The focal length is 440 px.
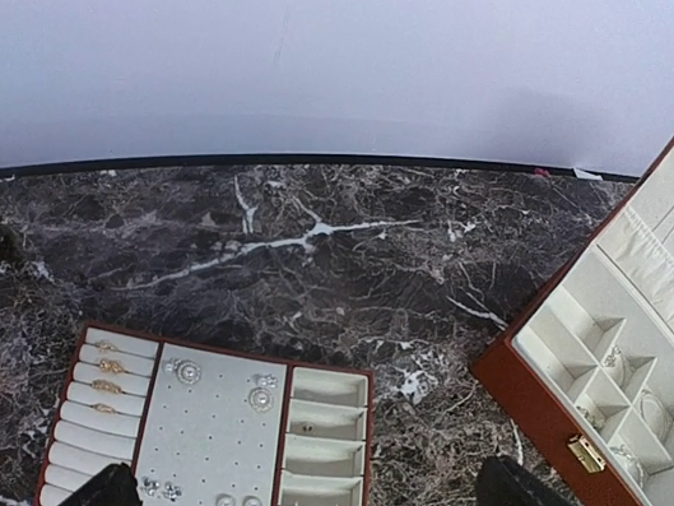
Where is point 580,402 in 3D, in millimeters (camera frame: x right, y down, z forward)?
(228, 136, 348)

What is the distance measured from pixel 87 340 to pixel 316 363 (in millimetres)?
171

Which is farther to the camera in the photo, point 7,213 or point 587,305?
point 587,305

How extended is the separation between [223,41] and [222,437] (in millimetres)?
317

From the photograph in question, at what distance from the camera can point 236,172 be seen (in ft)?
1.374

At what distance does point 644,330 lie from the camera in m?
0.366

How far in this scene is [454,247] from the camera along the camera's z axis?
0.428m

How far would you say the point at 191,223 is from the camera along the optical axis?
0.372 metres

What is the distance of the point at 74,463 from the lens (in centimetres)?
21.9

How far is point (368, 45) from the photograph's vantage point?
0.378 m

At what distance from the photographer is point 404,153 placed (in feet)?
1.681

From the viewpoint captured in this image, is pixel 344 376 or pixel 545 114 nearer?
pixel 344 376

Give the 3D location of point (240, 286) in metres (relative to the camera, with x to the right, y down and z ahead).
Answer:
(-0.079, 0.027, 0.349)

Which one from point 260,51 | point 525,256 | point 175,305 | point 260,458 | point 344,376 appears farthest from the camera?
point 525,256

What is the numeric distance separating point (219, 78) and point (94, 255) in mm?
196

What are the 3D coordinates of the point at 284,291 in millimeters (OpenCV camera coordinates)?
(-43, 31, 356)

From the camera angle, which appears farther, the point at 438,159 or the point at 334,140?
the point at 438,159

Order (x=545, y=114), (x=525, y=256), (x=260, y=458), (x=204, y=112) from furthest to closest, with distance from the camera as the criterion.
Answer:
(x=545, y=114) > (x=525, y=256) > (x=204, y=112) > (x=260, y=458)

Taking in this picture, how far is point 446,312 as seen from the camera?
38.1 centimetres

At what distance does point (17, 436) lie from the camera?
23.2cm

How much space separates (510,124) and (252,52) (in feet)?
1.065

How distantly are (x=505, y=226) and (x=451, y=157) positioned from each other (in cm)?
12.1

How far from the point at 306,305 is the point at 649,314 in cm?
33.8
